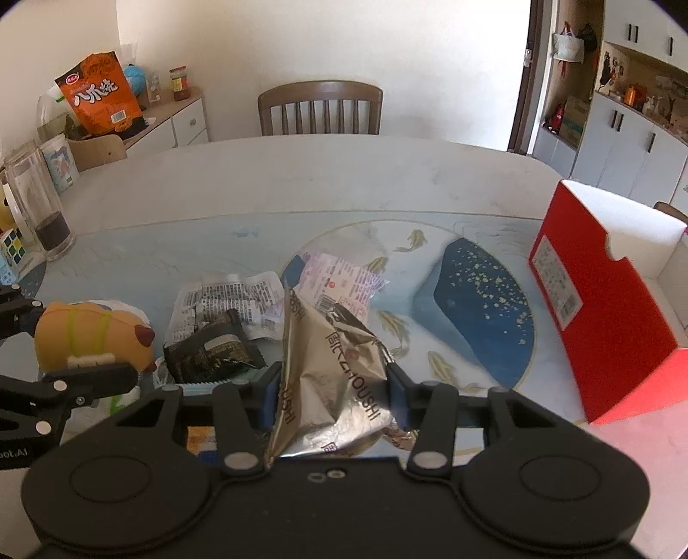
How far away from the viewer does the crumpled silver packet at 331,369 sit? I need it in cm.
12.3
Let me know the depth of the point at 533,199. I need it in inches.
17.0
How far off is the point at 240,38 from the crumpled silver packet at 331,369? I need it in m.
1.254
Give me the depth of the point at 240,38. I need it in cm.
84.9
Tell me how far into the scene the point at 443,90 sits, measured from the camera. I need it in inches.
40.1
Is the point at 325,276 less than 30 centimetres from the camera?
yes
